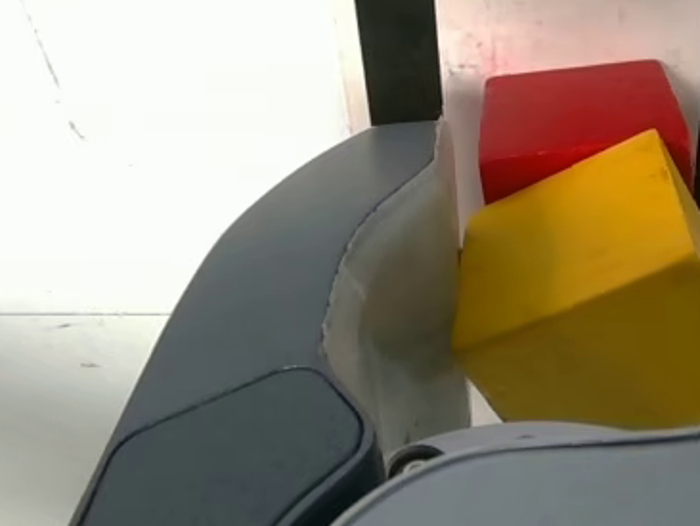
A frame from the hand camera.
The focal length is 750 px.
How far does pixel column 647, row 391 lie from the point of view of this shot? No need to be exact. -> Around 12 cm
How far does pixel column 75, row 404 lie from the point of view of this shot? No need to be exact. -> Around 26 cm
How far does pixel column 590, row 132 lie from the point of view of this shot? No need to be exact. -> Around 14 cm
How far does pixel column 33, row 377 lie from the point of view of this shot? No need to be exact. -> Around 26 cm
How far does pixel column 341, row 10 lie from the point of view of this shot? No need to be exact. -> Around 17 cm
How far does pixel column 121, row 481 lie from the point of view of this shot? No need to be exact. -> Around 7 cm
